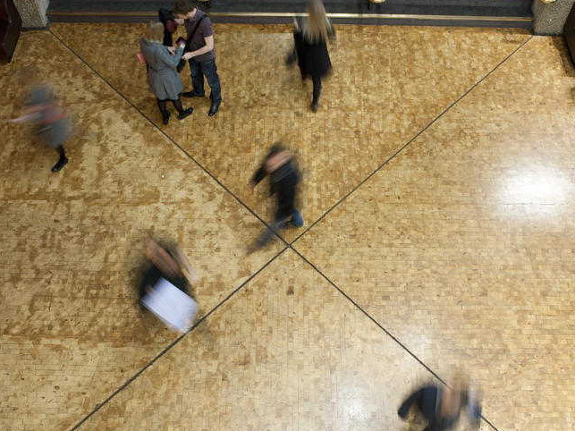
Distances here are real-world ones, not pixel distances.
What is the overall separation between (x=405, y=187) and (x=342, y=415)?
256 centimetres

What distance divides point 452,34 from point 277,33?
7.77ft

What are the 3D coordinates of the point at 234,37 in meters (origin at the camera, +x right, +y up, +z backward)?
(-0.71, 2.40, -7.27)

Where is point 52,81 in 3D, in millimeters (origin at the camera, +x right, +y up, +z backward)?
(-2986, 1697, -6861)

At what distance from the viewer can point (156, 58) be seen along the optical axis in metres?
5.45

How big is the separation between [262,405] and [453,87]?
4.50 metres

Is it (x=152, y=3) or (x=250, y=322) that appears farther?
(x=152, y=3)

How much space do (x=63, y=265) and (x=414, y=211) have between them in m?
3.73

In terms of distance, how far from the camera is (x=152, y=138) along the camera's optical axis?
6.40 metres

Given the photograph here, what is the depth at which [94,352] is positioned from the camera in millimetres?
5082

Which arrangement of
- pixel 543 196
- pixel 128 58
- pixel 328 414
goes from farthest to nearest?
pixel 128 58 > pixel 543 196 > pixel 328 414

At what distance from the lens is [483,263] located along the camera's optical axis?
5544mm

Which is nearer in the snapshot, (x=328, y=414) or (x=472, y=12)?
(x=328, y=414)

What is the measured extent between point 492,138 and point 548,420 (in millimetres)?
3172

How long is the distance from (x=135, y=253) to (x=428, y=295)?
3.02m

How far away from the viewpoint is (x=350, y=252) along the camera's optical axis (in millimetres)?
5599

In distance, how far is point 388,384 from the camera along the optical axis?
492 centimetres

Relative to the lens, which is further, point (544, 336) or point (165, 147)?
point (165, 147)

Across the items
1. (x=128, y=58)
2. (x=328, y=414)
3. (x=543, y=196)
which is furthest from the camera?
(x=128, y=58)

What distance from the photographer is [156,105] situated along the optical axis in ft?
22.0

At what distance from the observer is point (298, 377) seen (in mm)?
4960

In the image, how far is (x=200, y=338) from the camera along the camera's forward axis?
16.9 feet

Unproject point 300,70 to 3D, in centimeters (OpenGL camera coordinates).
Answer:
(16, 181, -672)
